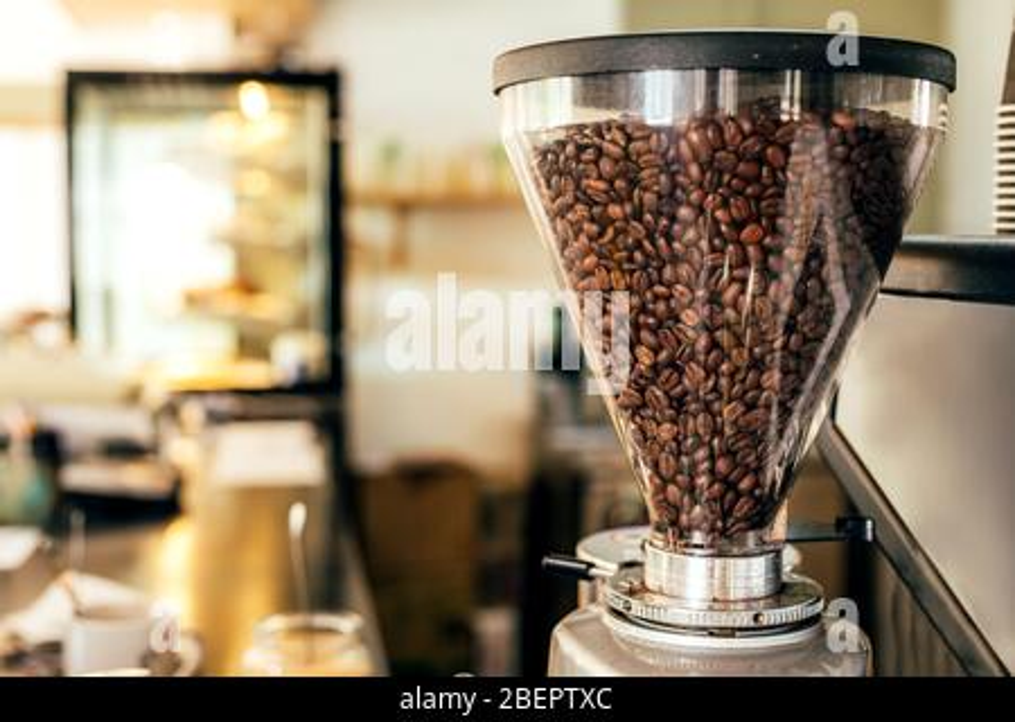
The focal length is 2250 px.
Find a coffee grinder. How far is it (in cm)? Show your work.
Pixel: (716, 305)
Endpoints: (693, 671), (734, 34)
Size in pixels = sqrt((734 - 693)^2 + (671 - 34)^2) = 638 px
Real size ≈ 27.9 cm
Depth = focal length * real size / size in pixels = 2250 * 27.9 / 638 = 98.4 cm
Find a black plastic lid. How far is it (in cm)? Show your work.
Pixel: (720, 57)
Endpoints: (495, 62), (950, 53)
Size in pixels = sqrt((950 - 495)^2 + (62 - 53)^2) = 455 px
Real size ≈ 19.6 cm
Depth = focal length * real size / size in pixels = 2250 * 19.6 / 455 = 96.9 cm
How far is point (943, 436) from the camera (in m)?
1.167
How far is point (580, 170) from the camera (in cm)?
98.7
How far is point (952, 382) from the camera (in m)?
1.161
